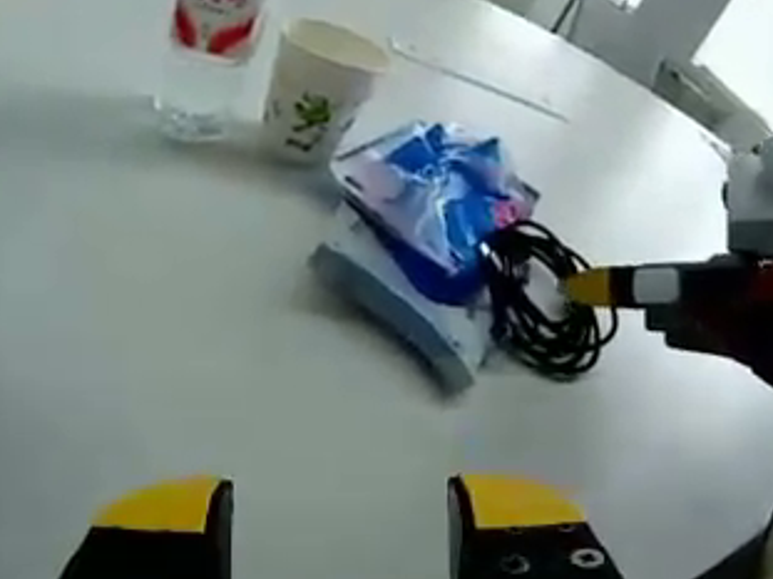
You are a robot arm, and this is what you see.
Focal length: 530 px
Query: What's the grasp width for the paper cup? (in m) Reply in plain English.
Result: That'd be about 0.055 m.
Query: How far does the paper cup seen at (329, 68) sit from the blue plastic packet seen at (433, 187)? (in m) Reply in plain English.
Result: The distance is about 0.088 m.
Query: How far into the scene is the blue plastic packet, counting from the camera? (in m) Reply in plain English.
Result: I'd say 0.281 m.
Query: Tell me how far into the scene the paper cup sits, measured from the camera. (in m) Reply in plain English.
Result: It's roughly 0.282 m from the lens.
